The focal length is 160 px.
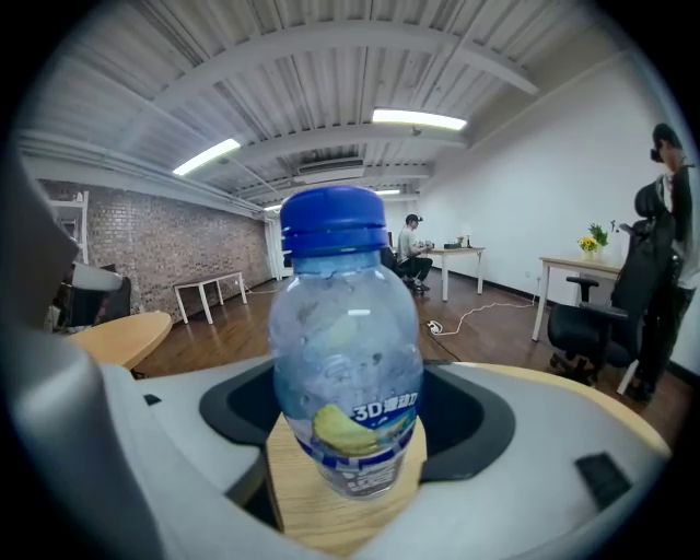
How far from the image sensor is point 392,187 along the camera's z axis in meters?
5.137

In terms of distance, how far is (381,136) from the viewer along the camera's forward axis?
2.245 meters

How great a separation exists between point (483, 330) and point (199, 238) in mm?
5111

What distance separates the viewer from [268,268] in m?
6.183

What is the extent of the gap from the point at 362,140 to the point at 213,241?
391.1 cm

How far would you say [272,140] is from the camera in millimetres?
2172

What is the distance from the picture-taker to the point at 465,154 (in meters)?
2.520

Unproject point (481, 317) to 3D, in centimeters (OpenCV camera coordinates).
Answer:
(158.2, 47.4, 166.6)

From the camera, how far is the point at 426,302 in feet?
7.808

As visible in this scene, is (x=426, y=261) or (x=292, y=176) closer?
(x=426, y=261)

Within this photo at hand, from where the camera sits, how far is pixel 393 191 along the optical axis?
4719mm

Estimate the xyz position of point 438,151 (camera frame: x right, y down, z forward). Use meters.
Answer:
(2.080, -3.001, 3.097)

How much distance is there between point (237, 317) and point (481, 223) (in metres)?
4.780

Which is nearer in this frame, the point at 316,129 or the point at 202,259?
the point at 316,129

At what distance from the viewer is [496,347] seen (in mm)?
1132

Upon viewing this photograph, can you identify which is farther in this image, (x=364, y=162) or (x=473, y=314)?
(x=364, y=162)

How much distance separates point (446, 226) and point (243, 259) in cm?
582.7
